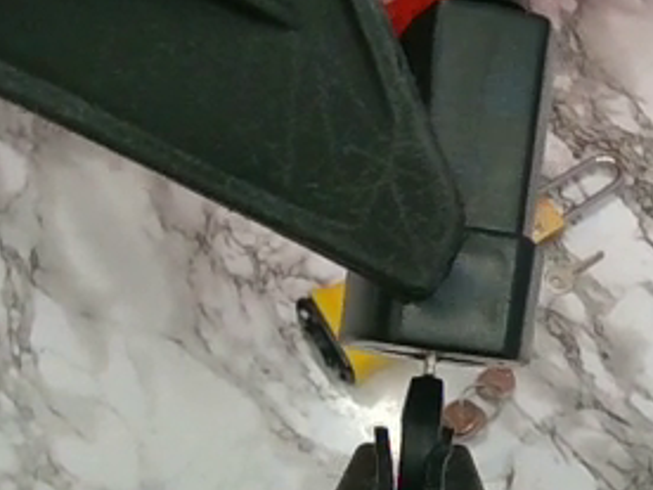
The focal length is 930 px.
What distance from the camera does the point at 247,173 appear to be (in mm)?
117

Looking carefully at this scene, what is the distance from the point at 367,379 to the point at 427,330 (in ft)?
1.102

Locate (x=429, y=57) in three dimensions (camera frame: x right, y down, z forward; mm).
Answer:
(14, -25, 126)

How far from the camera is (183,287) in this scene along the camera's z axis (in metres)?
0.500

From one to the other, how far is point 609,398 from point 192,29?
0.356 metres

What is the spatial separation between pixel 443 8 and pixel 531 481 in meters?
0.326

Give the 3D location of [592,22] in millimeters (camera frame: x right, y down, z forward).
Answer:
(157, -131, 548)

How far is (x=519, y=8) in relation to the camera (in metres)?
0.131

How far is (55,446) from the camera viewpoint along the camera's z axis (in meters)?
0.465

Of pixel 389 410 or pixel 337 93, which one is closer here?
pixel 337 93

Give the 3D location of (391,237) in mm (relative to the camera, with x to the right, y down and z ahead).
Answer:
(8, -1, 115)

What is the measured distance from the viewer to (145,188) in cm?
53.9

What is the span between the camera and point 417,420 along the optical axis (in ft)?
0.458

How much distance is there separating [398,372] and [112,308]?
156mm

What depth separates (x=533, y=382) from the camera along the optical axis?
0.437 meters

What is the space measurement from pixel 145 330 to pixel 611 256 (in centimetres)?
24.2

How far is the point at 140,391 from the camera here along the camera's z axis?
0.473 m

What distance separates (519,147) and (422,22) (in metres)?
0.022

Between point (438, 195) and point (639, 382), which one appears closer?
point (438, 195)

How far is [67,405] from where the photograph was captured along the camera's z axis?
0.476m
